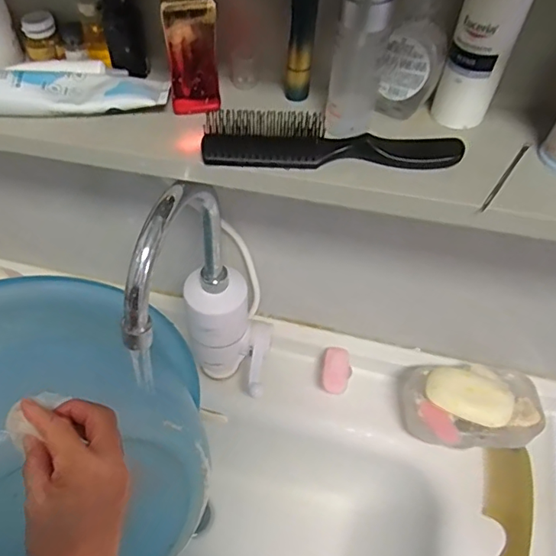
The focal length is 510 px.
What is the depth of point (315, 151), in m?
0.33
